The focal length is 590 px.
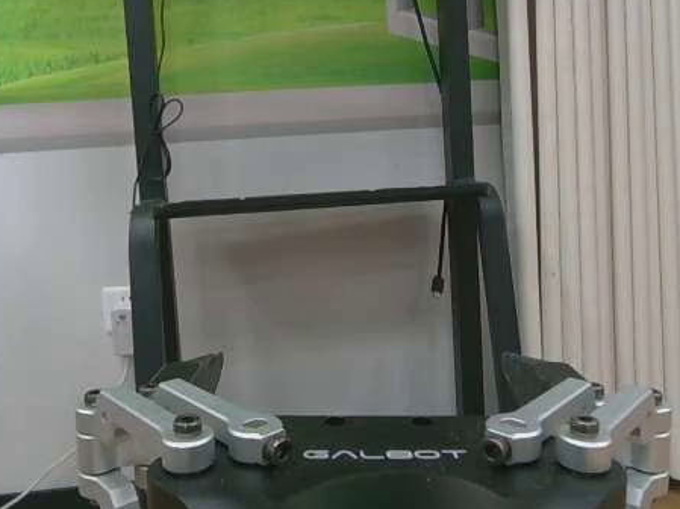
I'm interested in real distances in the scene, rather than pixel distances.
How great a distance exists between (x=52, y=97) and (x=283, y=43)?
16.78 inches

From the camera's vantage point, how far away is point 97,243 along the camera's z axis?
1.080 meters

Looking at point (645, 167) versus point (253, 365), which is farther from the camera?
point (253, 365)

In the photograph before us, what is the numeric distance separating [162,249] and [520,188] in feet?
1.998

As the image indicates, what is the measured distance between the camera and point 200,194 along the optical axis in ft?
3.583

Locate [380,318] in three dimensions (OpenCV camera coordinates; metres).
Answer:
(0.079, 0.125, 1.163)

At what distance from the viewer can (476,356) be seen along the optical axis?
1072 millimetres

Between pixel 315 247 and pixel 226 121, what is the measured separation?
0.287m

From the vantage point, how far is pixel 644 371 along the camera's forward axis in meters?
1.071

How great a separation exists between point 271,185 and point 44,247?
427 mm

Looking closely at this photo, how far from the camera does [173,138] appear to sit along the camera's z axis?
1071mm

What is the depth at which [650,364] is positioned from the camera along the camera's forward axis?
1.071m

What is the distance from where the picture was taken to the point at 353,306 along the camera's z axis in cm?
115.2

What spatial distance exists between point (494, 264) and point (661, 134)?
41.1cm

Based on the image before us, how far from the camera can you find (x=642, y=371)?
42.16 inches

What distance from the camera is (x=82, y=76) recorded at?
3.411ft

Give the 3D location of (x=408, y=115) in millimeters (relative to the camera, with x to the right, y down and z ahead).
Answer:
(129, -263, 1116)

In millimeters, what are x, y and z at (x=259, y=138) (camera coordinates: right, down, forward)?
(-149, -215, 1089)

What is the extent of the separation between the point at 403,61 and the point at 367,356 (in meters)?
0.571
